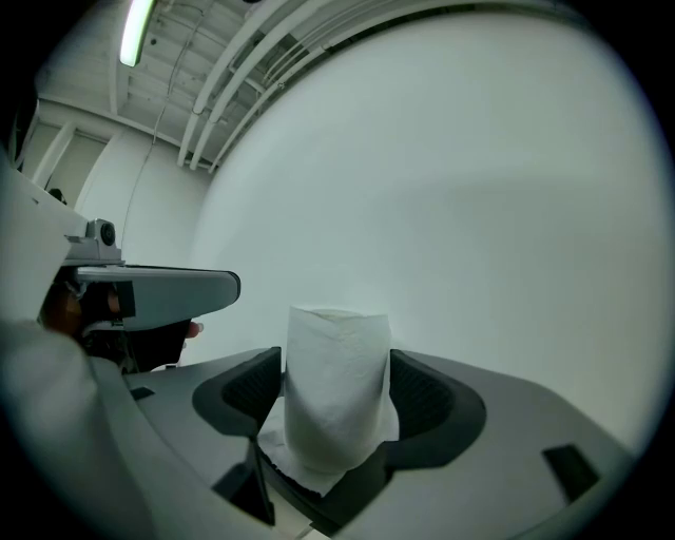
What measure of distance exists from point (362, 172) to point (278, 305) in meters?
0.202

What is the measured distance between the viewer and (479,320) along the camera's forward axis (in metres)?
0.088

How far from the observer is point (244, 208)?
38.2 cm

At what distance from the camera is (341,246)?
0.169m

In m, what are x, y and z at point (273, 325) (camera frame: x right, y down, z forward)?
(-0.088, 0.078, 0.207)

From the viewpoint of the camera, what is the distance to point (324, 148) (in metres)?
0.232

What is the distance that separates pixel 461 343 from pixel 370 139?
24.8 centimetres

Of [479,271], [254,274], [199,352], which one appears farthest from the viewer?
[199,352]

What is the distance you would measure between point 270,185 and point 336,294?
30.1 cm

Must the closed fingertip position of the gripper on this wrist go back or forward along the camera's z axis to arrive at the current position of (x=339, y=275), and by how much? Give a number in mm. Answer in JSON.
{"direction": "forward", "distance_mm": 56}

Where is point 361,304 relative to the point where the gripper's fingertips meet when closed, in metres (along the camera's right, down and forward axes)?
(0.029, -0.021, 0.036)

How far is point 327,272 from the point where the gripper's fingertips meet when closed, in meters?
0.082

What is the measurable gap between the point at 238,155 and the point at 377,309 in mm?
1123

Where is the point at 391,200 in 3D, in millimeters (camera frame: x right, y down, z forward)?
(54, -68, 146)

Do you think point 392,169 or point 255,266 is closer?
point 392,169

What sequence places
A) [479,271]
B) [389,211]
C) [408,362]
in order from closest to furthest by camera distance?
[408,362], [479,271], [389,211]

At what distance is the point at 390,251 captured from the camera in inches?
5.40

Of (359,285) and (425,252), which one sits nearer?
(425,252)

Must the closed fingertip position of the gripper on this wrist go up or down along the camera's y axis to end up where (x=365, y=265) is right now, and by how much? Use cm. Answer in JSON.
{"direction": "up", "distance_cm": 5.7}

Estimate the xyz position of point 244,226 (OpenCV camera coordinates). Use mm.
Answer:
(-225, -105, 348)

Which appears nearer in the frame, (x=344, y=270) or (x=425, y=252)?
(x=425, y=252)

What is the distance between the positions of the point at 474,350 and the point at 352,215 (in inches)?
6.48

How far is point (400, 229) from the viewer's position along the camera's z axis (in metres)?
0.136

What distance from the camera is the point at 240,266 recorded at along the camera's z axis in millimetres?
307

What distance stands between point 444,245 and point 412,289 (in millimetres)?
44

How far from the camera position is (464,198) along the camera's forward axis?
0.351 feet

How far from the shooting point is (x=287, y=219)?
239 mm
